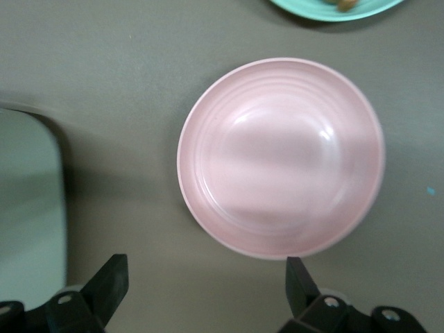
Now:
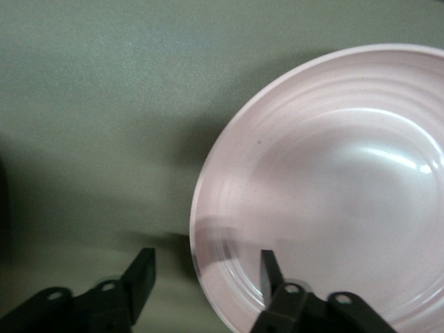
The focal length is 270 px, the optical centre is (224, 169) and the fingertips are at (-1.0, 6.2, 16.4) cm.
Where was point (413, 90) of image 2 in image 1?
[300, 81]
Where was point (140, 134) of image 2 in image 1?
[147, 120]
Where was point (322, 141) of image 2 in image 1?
[253, 116]
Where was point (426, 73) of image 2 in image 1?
[303, 72]
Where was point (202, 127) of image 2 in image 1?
[182, 112]
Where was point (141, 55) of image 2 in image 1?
[145, 73]
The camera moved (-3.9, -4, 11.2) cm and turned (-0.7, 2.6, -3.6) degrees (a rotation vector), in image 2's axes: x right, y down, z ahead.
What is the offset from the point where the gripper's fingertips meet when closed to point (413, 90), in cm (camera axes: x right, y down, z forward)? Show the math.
Match in image 1: (300, 81)
Lens distortion: small
With the camera's turn undone = (300, 81) rotated by (0.7, -2.6, 3.6) degrees = (293, 83)
Parallax in x = 293 - 413 = -120 px
Pixels from centre = 293 - 224 = 69 px
Depth = (focal length × move right - pixels from centre × move ahead) / parallax = (270 × (-3.9) - 69 × 11.2) / (-120) = (-1053 - 772.8) / (-120) = -1825.8 / (-120) = 15.2 cm
Right of the camera ≈ 10.8 cm
Down from the camera ≈ -4.5 cm
From the fingertips = (right, down, depth) - fingertips = (10.8, -4.5, 15.2) - (-1.0, 6.2, 16.4) = (11.8, -10.7, -1.2) cm
Between the fingers? no
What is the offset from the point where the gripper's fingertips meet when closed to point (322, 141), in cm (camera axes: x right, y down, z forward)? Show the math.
Match in image 1: (253, 116)
Lens distortion: small
With the camera's turn undone = (253, 116) rotated by (0.7, -2.6, 3.6) degrees = (244, 114)
Parallax in x = 244 - 322 = -78 px
Pixels from centre = 244 - 224 = 20 px
Depth = (focal length × move right - pixels from centre × move ahead) / parallax = (270 × (-3.9) - 20 × 11.2) / (-78) = (-1053 - 224) / (-78) = -1277 / (-78) = 16.4 cm
Right of the camera = (x - centre x) × depth / focal length = (322 - 224) × 16.4 / 270 = 6.0 cm
Down from the camera = (y - centre y) × depth / focal length = (141 - 169) × 16.4 / 270 = -1.7 cm
From the fingertips = (right, down, depth) - fingertips = (6.0, -1.7, 16.4) - (-1.0, 6.2, 16.4) = (7.0, -7.9, 0.0) cm
Between the fingers? no
